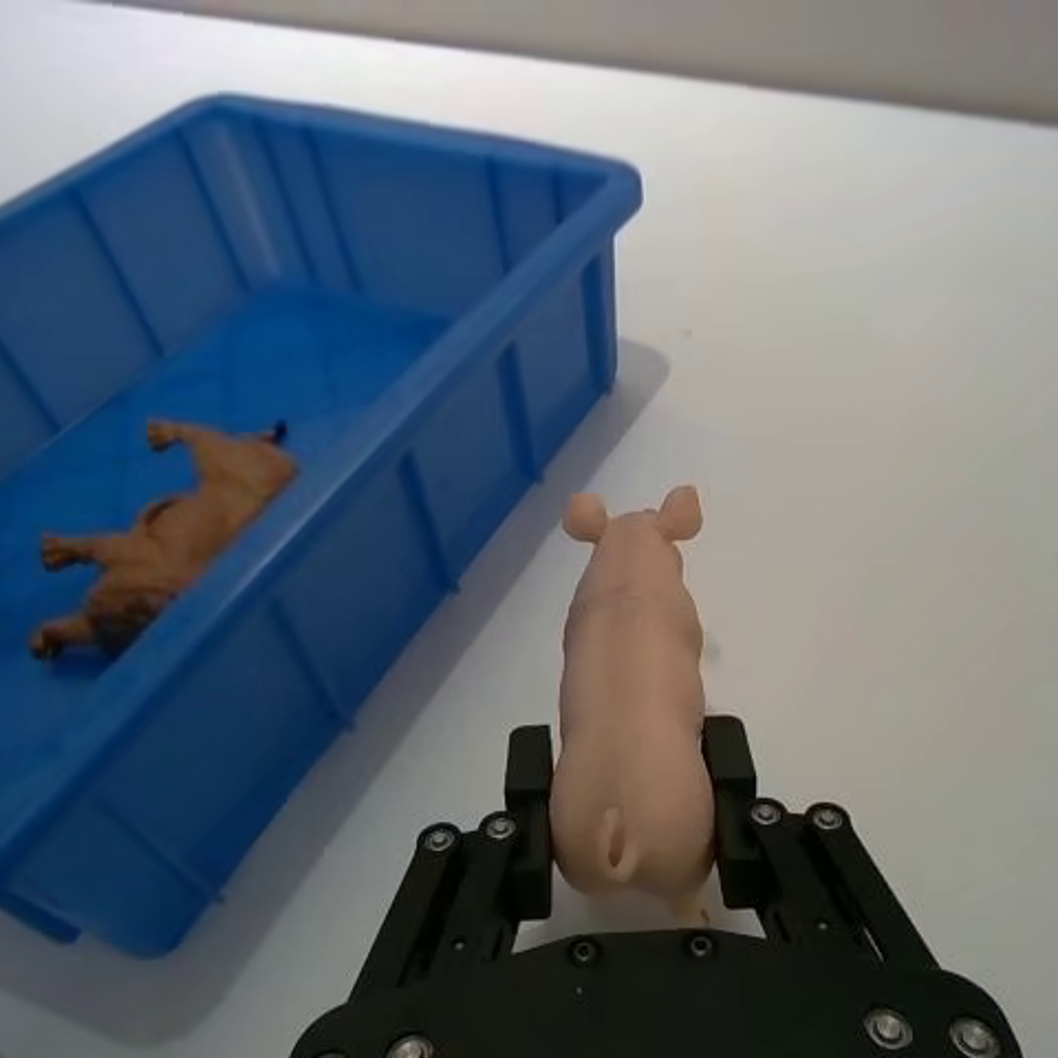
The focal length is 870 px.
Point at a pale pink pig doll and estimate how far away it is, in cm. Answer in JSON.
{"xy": [631, 684], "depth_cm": 16.3}
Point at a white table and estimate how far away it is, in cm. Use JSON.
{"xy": [1048, 441], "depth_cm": 27.5}
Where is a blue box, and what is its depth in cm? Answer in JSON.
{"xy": [450, 166], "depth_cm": 27.8}
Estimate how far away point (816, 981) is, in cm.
10.4
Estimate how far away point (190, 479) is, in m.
0.280
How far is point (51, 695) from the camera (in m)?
0.230
